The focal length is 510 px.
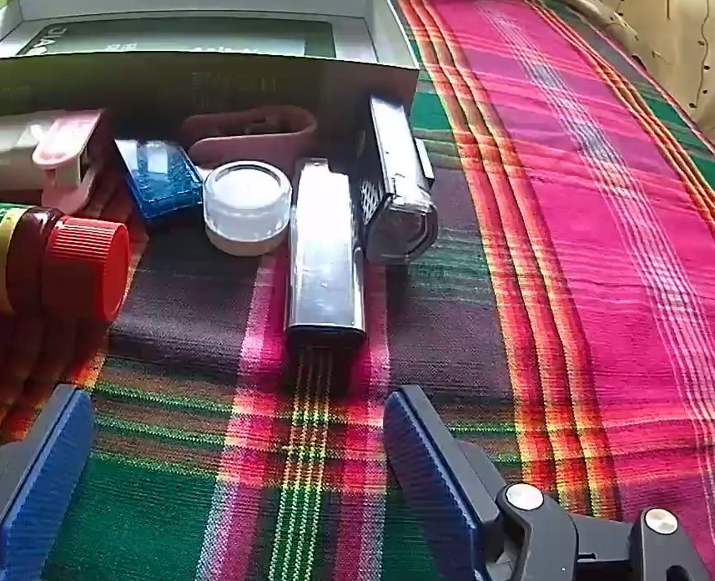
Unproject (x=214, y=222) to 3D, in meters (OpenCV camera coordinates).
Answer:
(-0.042, -0.020, 0.148)

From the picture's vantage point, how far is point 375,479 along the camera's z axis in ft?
0.383

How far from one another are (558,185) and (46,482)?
8.37 inches

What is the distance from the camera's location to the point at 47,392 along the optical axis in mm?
112

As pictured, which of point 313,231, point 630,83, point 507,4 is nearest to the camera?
point 313,231

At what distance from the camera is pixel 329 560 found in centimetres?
10.2

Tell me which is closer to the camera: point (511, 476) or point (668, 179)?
point (511, 476)

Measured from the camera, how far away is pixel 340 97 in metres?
0.189

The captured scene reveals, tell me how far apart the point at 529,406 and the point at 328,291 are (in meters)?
0.066

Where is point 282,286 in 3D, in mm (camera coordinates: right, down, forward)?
(-22, -1, 150)

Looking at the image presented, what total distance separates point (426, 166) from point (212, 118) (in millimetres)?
79

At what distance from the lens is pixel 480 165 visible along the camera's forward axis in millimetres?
208

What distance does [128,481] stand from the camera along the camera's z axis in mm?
104

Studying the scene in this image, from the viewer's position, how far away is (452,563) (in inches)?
3.03

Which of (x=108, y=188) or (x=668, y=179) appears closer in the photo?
(x=108, y=188)

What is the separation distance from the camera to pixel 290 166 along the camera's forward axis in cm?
17.8

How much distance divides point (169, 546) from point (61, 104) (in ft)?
0.577

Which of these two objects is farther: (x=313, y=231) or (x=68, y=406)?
(x=313, y=231)

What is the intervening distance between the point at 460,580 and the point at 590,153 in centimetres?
22.2

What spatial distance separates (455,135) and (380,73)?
0.173ft

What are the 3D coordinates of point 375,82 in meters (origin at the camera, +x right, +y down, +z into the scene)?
(0.009, -0.079, 0.186)

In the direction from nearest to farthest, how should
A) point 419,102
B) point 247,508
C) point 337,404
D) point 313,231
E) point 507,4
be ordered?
point 247,508 < point 337,404 < point 313,231 < point 419,102 < point 507,4

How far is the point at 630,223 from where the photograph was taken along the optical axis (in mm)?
203
